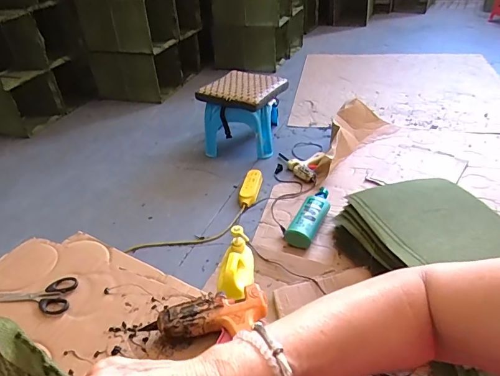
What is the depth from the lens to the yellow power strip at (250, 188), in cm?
148.4
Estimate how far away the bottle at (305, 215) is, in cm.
130.7
